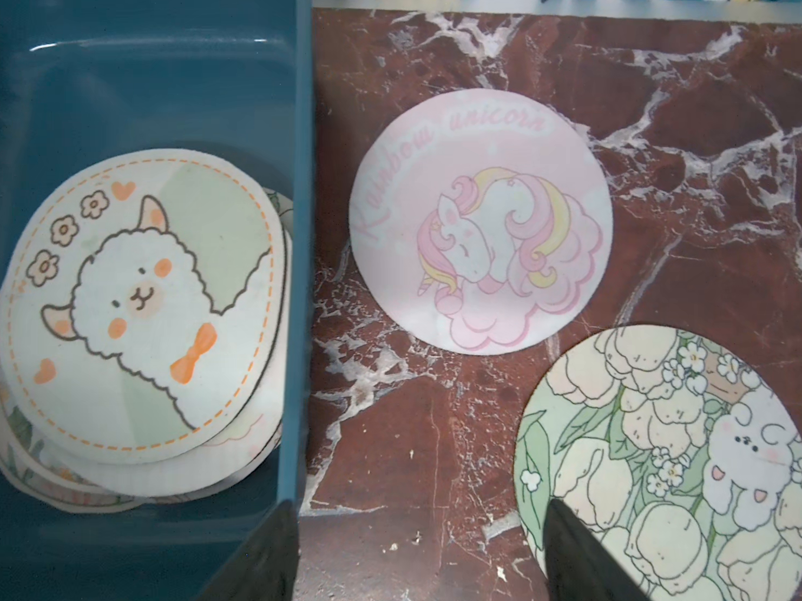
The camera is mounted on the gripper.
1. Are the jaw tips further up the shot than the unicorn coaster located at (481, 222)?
No.
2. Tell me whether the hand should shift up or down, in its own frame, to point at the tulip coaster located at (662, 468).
You'd move down.
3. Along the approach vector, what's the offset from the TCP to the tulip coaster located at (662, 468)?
Around 100 millimeters to go.
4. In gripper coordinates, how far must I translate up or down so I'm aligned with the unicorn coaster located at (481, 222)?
It's 26 millimeters up in the gripper's frame.
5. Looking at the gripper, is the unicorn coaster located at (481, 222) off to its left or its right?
Should be right.
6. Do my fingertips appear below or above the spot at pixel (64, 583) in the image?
In the image, the fingertips are above the spot at pixel (64, 583).
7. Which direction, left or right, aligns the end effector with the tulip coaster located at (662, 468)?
Right.
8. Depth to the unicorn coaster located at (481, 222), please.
253 millimeters, roughly.
